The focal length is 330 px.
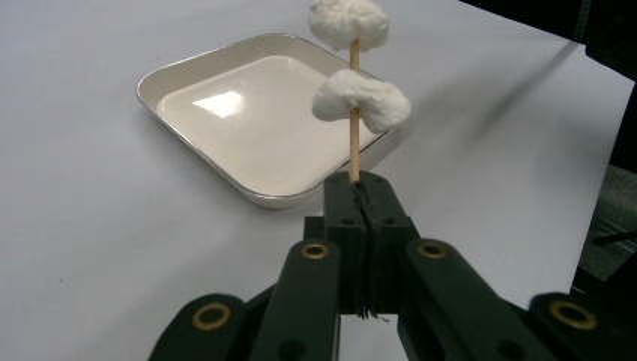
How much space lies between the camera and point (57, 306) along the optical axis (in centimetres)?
13.7

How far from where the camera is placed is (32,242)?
154 millimetres

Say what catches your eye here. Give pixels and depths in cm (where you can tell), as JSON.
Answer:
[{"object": "thin wooden skewer", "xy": [353, 151]}, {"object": "tray", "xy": [248, 113], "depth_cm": 23.5}]

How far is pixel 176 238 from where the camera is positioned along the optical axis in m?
0.165

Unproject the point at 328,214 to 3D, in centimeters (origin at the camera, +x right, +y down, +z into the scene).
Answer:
(0.2, 0.9, 8.4)

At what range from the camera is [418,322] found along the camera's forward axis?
0.067 metres

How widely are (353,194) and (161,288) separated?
0.348ft

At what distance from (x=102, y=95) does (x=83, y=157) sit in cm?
6.4

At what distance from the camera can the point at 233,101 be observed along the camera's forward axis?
24.3 cm

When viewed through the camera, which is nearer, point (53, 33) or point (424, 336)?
point (424, 336)

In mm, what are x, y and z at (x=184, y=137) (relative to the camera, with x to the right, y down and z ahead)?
(-77, -25, 187)

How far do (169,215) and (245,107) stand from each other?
4.03 inches

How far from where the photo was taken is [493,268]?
0.176 m

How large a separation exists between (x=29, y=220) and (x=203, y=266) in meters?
0.092

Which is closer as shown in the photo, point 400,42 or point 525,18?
point 400,42

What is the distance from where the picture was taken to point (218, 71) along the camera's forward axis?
0.262 meters

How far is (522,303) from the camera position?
164 mm

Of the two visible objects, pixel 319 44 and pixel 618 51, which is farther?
pixel 319 44
